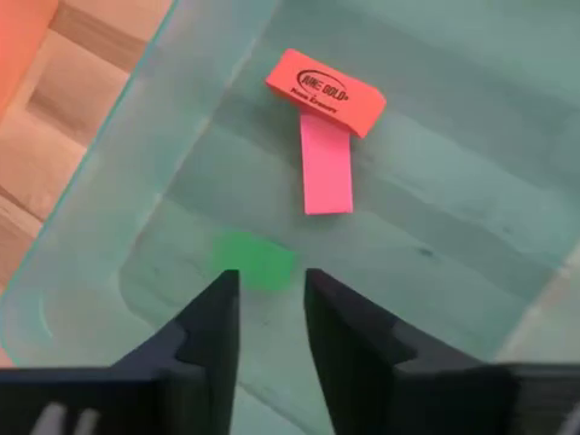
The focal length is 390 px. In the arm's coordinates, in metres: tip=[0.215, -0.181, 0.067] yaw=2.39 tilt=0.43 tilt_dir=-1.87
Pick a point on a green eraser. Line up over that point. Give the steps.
Green eraser: at (256, 259)
Spot straight below the gripper: (293, 261)
Offset right in the picture ≈ -0.018 m
Offset up in the picture ≈ 0.000 m
Picture right, in the arm's axes = (cos(yaw), sin(yaw)) = (cos(2.39), sin(2.39)) = (-0.731, 0.683)
Picture up, in the arm's axes = (-sin(yaw), cos(yaw)) = (-0.683, -0.731)
Move = offset right · picture right + offset up · picture up = -0.018 · (-0.731, 0.683) + 0.000 · (-0.683, -0.731) = (0.013, -0.012) m
Goal = tip + move = (0.215, -0.181) + (0.013, -0.012) = (0.228, -0.193) m
Length of the move = √(0.013² + (-0.012)²) = 0.018 m
Lined up to begin with (within 0.02 m)? 0.018 < 0.02, so yes
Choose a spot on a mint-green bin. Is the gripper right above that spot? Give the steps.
Mint-green bin: at (522, 181)
Spot straight below the gripper: (293, 261)
Offset right in the picture ≈ 0.099 m
Offset up in the picture ≈ 0.036 m
Picture right, in the arm's axes = (cos(yaw), sin(yaw)) = (cos(2.39), sin(2.39)) = (-0.731, 0.683)
Picture up, in the arm's axes = (-sin(yaw), cos(yaw)) = (-0.683, -0.731)
Move = offset right · picture right + offset up · picture up = 0.099 · (-0.731, 0.683) + 0.036 · (-0.683, -0.731) = (-0.097, 0.041) m
Goal = tip + move = (0.215, -0.181) + (-0.097, 0.041) = (0.118, -0.140) m
Length of the move = √((-0.097)² + 0.041²) = 0.105 m
Lined up (within 0.02 m)? 0.105 ≥ 0.02, so no
